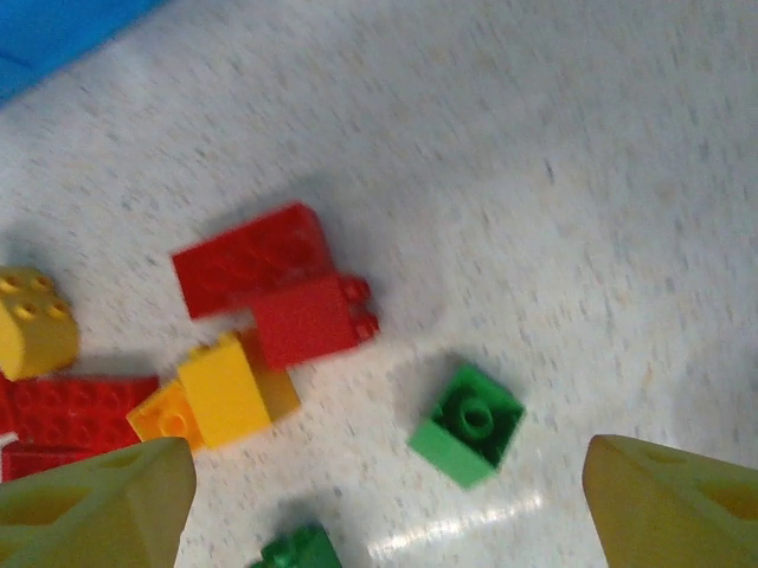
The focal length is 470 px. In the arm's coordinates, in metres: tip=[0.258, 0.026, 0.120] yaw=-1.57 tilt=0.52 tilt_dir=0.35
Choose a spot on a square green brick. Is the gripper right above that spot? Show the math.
Square green brick: at (467, 424)
Going straight down, the gripper lands at: (435, 375)
Offset right in the picture ≈ 0.013 m
Offset up in the picture ≈ -0.017 m
Picture right, in the arm's axes = (cos(yaw), sin(yaw)) = (cos(-1.57), sin(-1.57)) = (0.001, -1.000)
Picture up, in the arm's axes = (-sin(yaw), cos(yaw)) = (1.000, 0.001)
Move = offset right × picture right + offset up × picture up = 0.013 × (0.001, -1.000) + (-0.017) × (1.000, 0.001) = (-0.017, -0.013) m
New position = tip + move = (0.258, 0.026) + (-0.017, -0.013) = (0.241, 0.013) m
Distance to move = √((-0.017)² + (-0.013)²) = 0.021 m
Lined up (within 0.02 m)? 0.021 ≥ 0.02, so no
